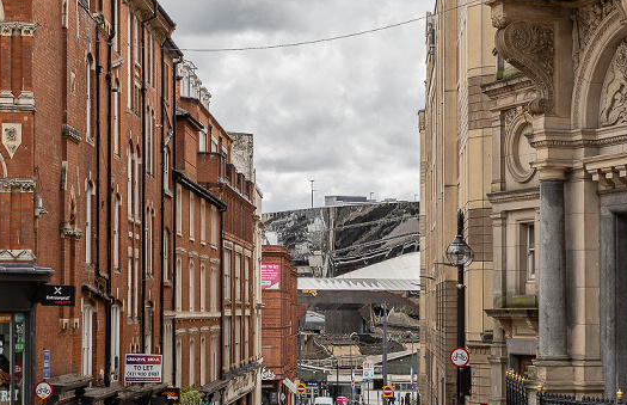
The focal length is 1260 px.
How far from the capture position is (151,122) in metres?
45.9

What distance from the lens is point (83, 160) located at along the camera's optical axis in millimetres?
34008

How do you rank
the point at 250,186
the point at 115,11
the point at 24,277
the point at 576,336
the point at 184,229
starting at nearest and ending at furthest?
the point at 576,336
the point at 24,277
the point at 115,11
the point at 184,229
the point at 250,186

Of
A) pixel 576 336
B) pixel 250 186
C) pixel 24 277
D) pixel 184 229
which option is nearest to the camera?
pixel 576 336

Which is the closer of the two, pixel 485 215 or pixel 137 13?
pixel 485 215

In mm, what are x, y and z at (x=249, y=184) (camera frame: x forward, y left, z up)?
(76334, 3902, 1085)

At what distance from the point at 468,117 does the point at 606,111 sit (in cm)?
1500

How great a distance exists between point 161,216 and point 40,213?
1824 cm

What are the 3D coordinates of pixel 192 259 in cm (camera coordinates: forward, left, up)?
(5539, 529, -252)

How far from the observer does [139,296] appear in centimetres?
4297

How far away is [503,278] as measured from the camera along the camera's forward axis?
24168 mm

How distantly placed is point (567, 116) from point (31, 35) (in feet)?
52.4

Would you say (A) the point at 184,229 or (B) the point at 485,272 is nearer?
(B) the point at 485,272

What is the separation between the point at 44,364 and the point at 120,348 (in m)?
10.5

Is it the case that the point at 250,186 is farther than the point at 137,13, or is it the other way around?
the point at 250,186

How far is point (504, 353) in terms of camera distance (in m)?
26.1

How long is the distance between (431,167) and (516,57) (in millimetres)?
48716

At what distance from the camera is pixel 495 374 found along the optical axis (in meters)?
26.6

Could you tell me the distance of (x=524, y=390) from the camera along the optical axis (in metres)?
17.5

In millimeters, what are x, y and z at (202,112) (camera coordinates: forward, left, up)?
(61125, 5376, 4339)

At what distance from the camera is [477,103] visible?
30.2 meters

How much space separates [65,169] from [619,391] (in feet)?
66.6

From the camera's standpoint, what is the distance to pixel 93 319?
117ft
